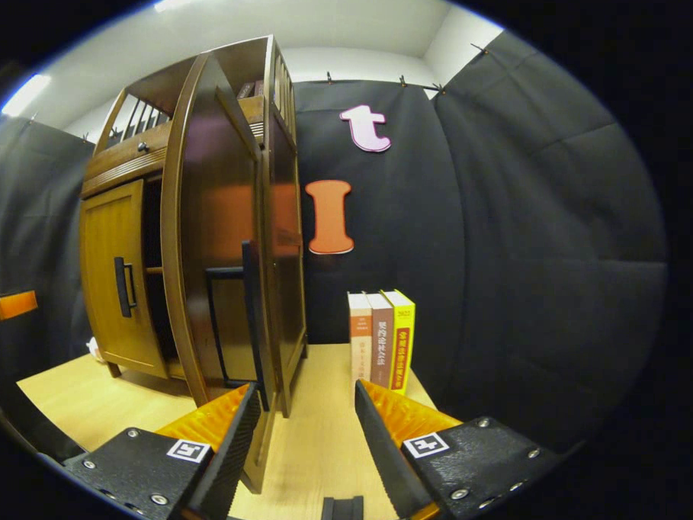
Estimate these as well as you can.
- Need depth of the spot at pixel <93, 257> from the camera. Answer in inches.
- Maybe 4.4 inches.
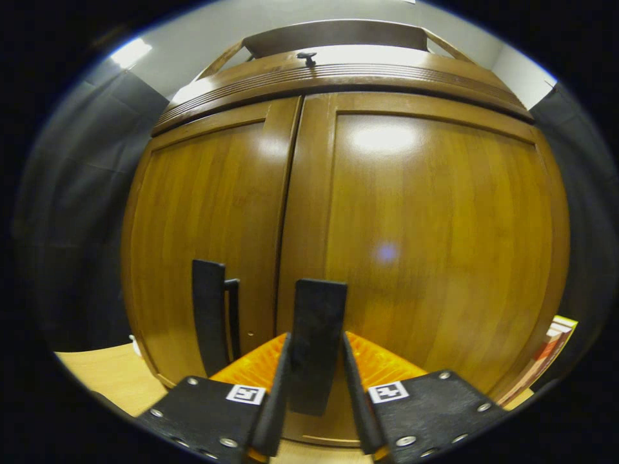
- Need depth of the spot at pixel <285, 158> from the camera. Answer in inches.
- Maybe 6.6 inches.
